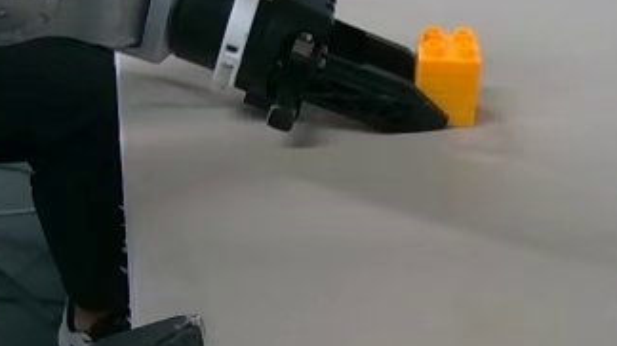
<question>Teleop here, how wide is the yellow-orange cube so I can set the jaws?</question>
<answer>around 3.2 centimeters</answer>
